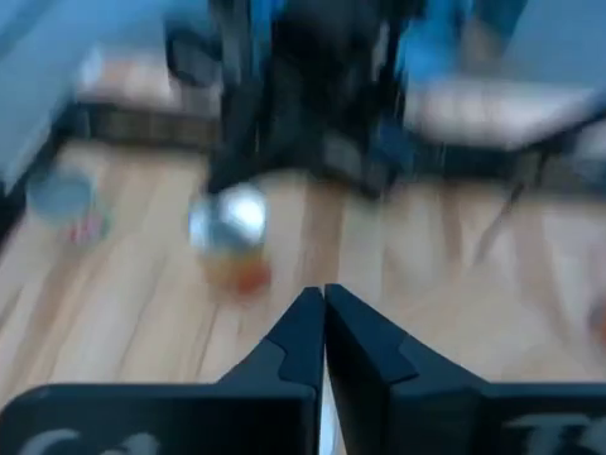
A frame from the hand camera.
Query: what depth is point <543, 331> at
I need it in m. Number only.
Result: 0.35
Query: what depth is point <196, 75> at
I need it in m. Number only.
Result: 0.29
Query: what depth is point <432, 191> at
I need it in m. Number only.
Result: 0.49
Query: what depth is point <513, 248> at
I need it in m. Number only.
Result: 0.45
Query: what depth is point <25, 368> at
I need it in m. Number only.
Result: 0.35
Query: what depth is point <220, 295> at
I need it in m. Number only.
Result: 0.40
